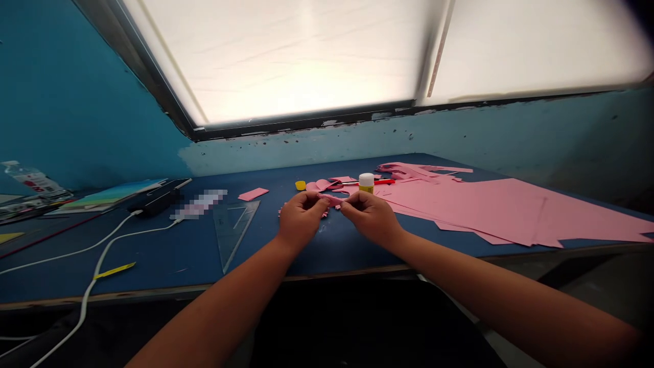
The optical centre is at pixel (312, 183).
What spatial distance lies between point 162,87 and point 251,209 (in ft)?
2.313

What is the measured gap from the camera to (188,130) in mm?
689

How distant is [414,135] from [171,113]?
1051 millimetres

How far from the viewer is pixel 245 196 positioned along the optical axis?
49.8cm

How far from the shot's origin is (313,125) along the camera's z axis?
0.698 metres

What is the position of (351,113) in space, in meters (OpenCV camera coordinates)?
(0.160, -0.387, 0.662)

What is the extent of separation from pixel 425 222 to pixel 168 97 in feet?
3.220

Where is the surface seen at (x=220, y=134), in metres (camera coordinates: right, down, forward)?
(-0.414, -0.289, 0.715)

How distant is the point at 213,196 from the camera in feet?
1.673

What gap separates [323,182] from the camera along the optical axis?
504 mm

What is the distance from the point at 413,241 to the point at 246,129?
2.550ft

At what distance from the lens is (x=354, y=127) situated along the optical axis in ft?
2.336

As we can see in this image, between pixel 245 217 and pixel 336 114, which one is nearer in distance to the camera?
pixel 245 217

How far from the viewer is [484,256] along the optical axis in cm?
23.6

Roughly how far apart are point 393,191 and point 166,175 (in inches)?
39.71

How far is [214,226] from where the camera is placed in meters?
0.365

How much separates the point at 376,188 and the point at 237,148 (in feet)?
2.152

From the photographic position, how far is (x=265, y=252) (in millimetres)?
207

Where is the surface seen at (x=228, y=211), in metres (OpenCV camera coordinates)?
(-0.231, 0.099, 0.433)
